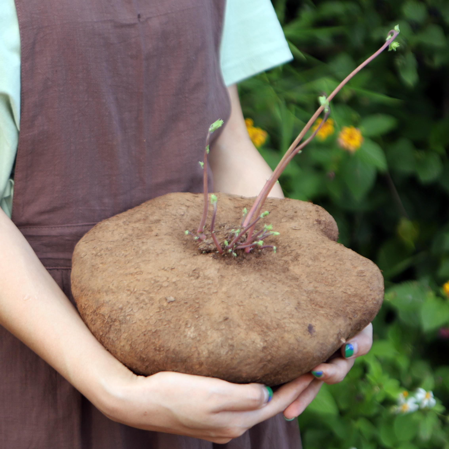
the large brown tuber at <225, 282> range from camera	54.0 cm
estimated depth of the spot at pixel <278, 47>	76.5 cm
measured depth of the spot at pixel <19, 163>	58.6 cm
